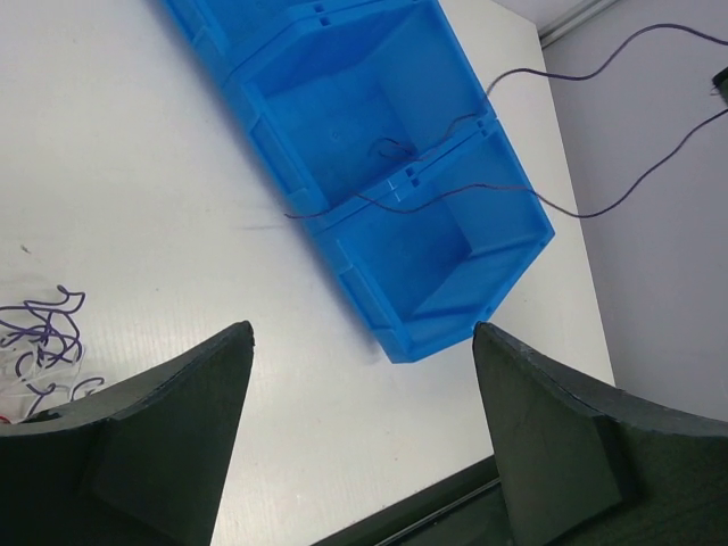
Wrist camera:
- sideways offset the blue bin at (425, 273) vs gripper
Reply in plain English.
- The sideways correction needed to align the end effector with the blue bin at (425, 273) is 72 mm right.
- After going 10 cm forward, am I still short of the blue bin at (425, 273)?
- Yes.
